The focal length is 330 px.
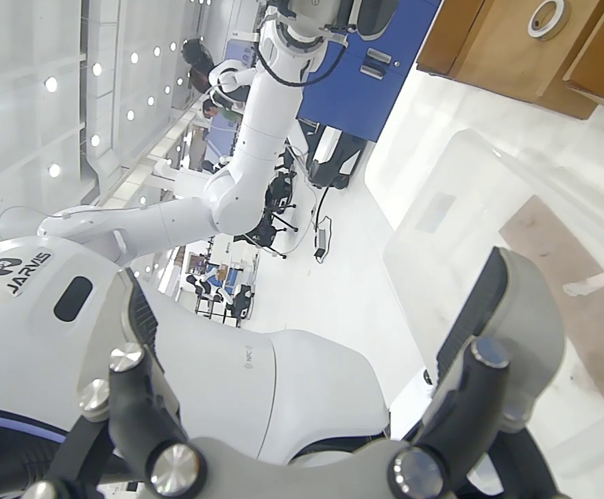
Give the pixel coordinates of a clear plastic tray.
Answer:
[460, 141]

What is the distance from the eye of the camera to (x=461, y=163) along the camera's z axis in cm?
39.0

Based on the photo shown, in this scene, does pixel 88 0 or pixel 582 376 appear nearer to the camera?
pixel 582 376

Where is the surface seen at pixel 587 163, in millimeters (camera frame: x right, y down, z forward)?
(285, -86, 319)

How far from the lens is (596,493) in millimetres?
243

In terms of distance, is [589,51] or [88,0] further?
[88,0]

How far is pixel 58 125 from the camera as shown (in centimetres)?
413.9

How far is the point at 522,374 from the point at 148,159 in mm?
6420

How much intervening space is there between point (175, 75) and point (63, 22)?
8.174ft

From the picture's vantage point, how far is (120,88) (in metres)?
5.136

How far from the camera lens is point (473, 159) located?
0.388m

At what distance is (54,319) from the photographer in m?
0.328

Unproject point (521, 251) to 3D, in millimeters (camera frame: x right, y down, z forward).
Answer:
(247, 2, 364)

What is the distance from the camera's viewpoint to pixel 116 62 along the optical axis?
4775 millimetres

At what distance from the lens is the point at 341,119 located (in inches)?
56.51

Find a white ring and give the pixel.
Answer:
(551, 20)

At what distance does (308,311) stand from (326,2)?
2660 millimetres

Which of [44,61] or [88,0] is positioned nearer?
[44,61]

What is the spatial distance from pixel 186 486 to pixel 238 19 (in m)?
7.558
